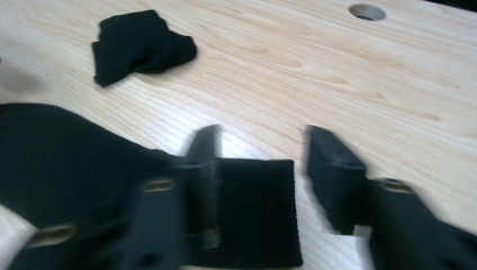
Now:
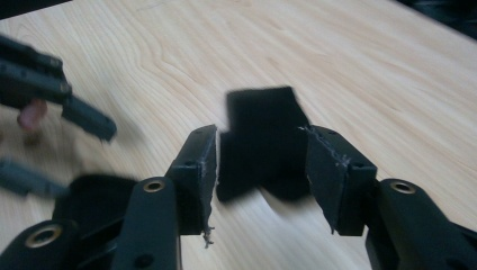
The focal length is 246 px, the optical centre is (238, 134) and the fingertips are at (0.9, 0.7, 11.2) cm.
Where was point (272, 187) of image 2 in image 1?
[144, 70]
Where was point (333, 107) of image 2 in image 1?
[193, 19]
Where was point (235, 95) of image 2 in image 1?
[105, 22]
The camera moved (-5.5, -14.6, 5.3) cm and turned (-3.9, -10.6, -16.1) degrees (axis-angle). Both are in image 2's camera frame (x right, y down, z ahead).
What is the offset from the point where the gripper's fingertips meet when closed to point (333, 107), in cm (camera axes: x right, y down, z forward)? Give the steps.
Match in image 1: (193, 19)
Lens distortion: small
Without the rotation = (193, 19) rotated by (3.9, 10.6, 16.1) degrees = (275, -3)
Parallax in y = -3 - 107 = -110 px
Pixels from centre = -3 - 134 = -137 px
Depth = (focal length * move down - pixels from centre * move ahead) / parallax = (246 * (-14.6) - (-137) * 5.3) / (-110) = (-3591.6 - (-726.1)) / (-110) = -2865.5 / (-110) = 26.1 cm
Right of the camera ≈ 10.2 cm
Down from the camera ≈ -2.9 cm
Offset = (right, down, depth) - fingertips = (10.2, -2.9, 26.1) - (0.9, 0.7, 11.2) = (9.3, -3.6, 14.9) cm
Between the fingers? no
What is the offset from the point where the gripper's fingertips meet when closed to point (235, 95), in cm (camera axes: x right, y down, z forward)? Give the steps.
Match in image 1: (105, 22)
Lens distortion: small
Without the rotation = (105, 22) rotated by (3.9, 10.6, 16.1) degrees = (191, -16)
Parallax in y = -16 - 95 = -111 px
Pixels from centre = -16 - 134 = -150 px
Depth = (focal length * move down - pixels from centre * move ahead) / parallax = (246 * (-14.6) - (-150) * 5.3) / (-111) = (-3591.6 - (-795)) / (-111) = -2796.6 / (-111) = 25.2 cm
Right of the camera ≈ -0.2 cm
Down from the camera ≈ -4.1 cm
Offset = (right, down, depth) - fingertips = (-0.2, -4.1, 25.2) - (0.9, 0.7, 11.2) = (-1.1, -4.8, 14.0) cm
Between the fingers? no
